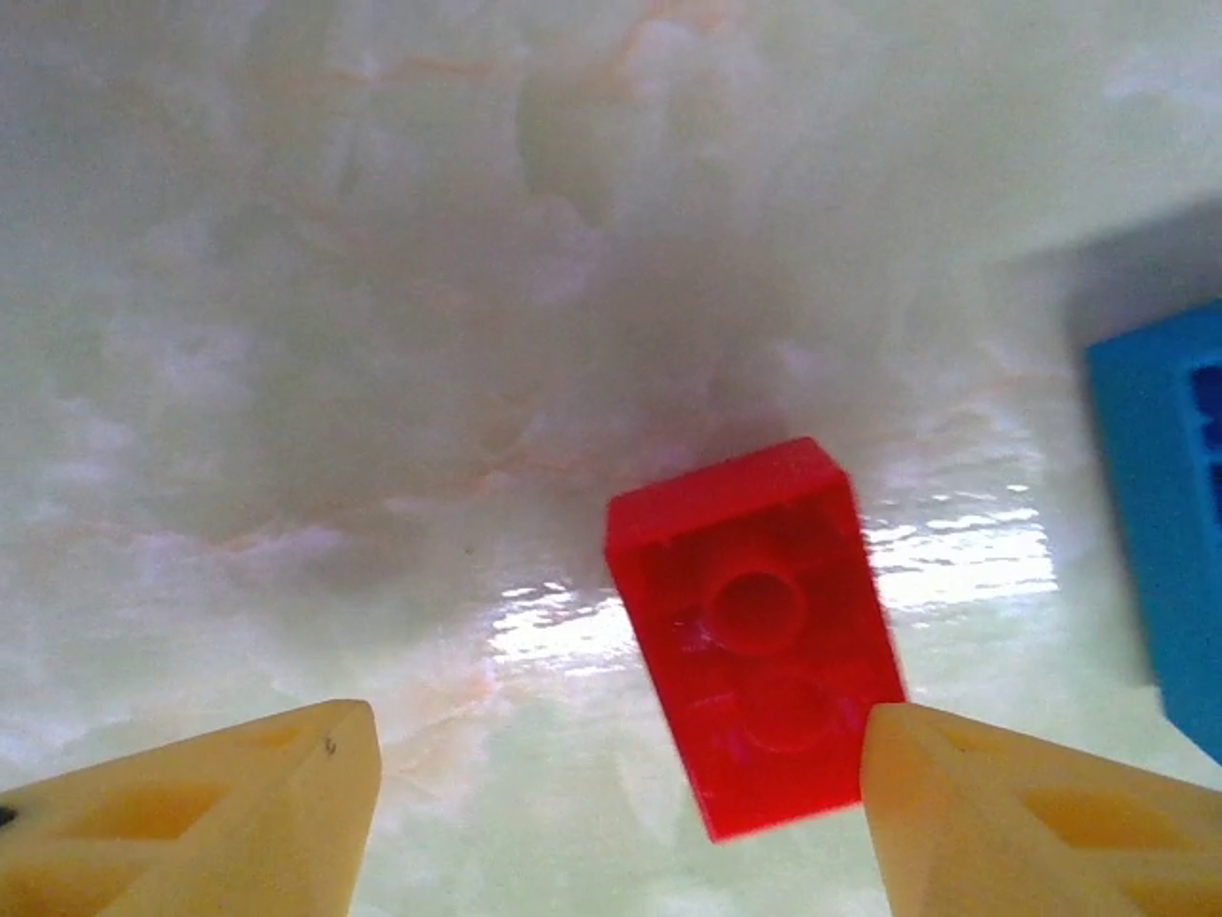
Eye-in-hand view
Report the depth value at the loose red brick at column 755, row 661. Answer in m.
0.100

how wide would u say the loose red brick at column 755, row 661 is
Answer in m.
0.032

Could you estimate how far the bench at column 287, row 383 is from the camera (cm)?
11.2

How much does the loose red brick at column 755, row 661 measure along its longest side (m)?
0.051

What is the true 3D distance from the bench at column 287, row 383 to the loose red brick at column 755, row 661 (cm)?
7.9

